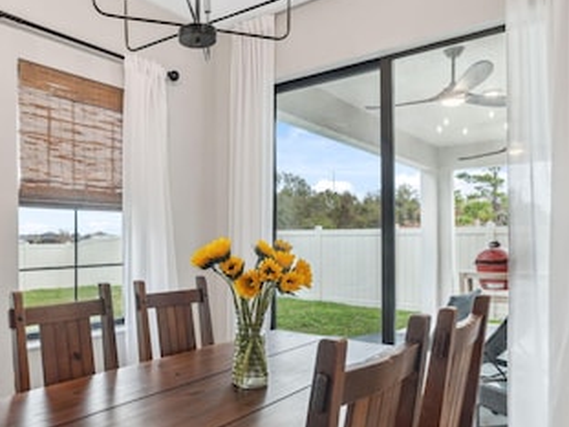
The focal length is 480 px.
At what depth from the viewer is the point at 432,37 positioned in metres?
3.05

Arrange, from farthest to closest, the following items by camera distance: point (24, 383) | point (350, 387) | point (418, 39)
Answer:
point (418, 39), point (24, 383), point (350, 387)

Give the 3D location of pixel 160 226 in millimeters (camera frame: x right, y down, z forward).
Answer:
(-827, 86, 3062)

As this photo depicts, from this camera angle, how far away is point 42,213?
259 cm

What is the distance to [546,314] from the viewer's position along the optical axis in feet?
8.54

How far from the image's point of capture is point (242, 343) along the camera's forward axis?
1.65 metres

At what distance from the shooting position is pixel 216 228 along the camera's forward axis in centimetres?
372

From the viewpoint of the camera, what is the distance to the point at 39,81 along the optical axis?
8.24 feet

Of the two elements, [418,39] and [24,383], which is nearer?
[24,383]

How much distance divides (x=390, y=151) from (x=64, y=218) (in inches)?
82.0

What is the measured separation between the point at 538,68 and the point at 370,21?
3.35 ft

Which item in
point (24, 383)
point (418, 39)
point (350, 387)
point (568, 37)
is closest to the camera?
point (350, 387)

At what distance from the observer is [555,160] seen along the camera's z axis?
8.45ft

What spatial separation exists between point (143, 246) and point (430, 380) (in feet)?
7.00

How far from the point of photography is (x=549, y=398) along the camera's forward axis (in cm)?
252

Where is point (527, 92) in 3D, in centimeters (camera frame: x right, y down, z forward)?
(114, -58, 268)

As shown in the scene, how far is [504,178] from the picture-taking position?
305 centimetres

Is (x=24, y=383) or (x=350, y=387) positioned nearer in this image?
(x=350, y=387)

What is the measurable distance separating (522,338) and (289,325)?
1594 millimetres

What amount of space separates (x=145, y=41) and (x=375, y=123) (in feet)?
5.41

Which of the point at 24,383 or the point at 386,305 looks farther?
the point at 386,305

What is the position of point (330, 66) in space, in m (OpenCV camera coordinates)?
(0.27, -0.98, 3.45)

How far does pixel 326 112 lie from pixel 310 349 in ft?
6.49
